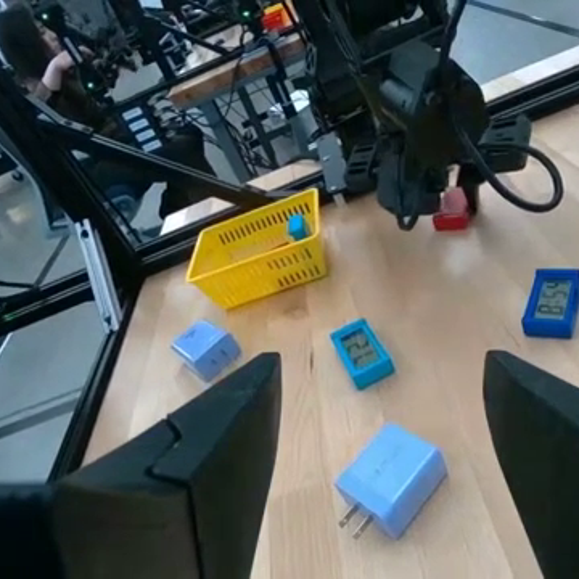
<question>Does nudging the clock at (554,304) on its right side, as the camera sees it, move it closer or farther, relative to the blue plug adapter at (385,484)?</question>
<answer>closer</answer>
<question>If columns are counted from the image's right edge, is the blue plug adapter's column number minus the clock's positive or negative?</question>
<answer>positive</answer>
